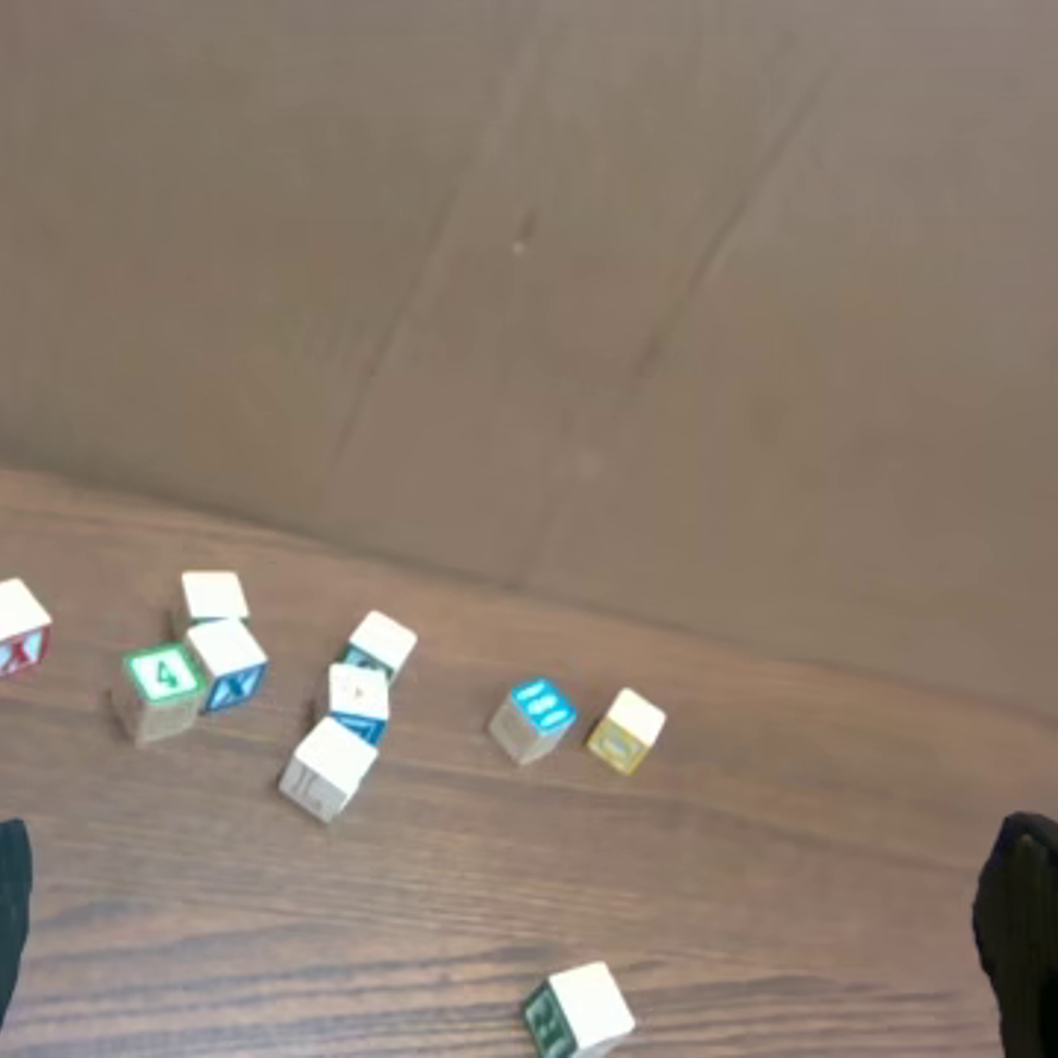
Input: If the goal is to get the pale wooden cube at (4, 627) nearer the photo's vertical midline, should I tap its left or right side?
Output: left
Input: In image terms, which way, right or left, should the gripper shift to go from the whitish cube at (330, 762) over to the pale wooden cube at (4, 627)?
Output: left
